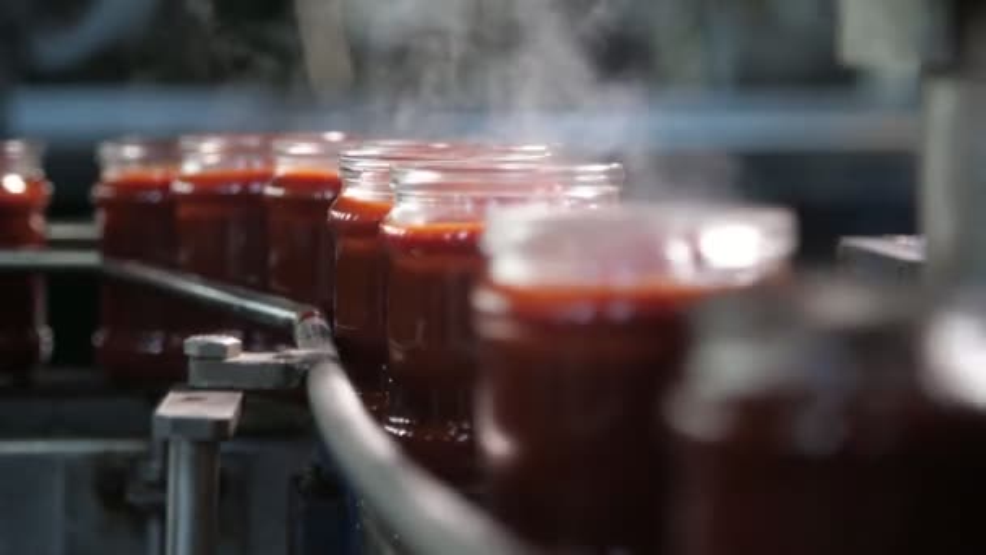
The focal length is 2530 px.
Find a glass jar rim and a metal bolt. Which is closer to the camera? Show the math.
Glass jar rim: at (643, 237), depth ≈ 68.7 cm
Metal bolt: at (213, 348), depth ≈ 93.1 cm
Depths: 68.7 < 93.1
Closer to the camera: glass jar rim
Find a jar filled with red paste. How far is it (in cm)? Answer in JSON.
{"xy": [446, 289], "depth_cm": 86.5}
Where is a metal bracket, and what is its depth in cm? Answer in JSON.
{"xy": [247, 365], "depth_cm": 92.6}
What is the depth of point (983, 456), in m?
0.62
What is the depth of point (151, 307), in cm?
123.4
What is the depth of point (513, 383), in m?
0.70
